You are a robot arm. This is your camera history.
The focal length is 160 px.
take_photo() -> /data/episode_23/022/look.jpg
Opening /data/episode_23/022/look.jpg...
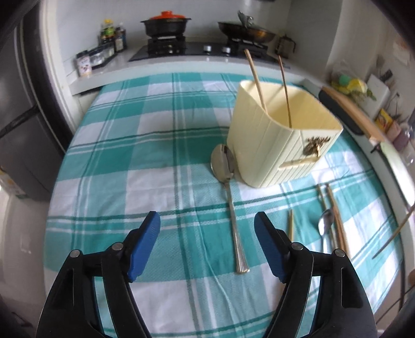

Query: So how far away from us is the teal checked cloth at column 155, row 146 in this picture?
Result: 28.7 cm.
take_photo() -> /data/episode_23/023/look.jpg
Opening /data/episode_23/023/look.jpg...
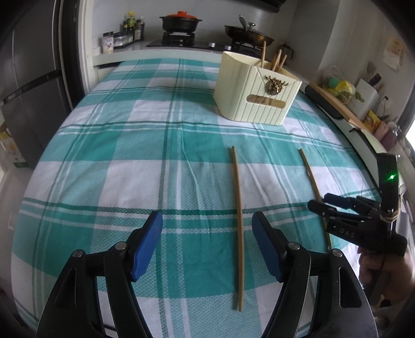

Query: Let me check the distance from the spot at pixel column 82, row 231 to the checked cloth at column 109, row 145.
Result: 14.2 cm.
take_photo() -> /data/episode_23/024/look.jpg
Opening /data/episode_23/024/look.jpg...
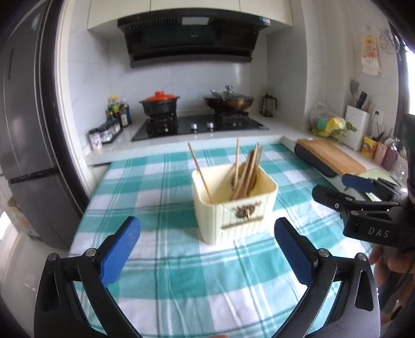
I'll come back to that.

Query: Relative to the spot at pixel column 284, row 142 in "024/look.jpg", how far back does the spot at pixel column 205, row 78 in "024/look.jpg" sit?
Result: 31.8 cm.
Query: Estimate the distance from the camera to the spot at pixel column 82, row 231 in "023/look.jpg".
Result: 13.6 cm.
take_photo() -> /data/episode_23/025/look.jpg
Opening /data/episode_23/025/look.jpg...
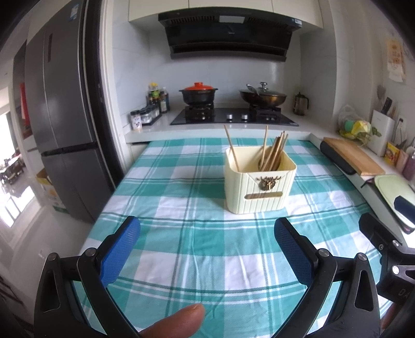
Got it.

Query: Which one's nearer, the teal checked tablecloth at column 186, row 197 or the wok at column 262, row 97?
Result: The teal checked tablecloth.
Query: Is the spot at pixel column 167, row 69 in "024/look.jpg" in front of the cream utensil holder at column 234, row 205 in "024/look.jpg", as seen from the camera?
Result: No.
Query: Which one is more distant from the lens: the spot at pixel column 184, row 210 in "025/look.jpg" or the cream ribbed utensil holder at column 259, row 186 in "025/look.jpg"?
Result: The spot at pixel column 184, row 210 in "025/look.jpg".
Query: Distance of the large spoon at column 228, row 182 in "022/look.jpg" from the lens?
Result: 25.2 cm.
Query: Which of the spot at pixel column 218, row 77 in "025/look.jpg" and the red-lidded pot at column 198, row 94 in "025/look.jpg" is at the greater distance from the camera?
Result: The spot at pixel column 218, row 77 in "025/look.jpg".
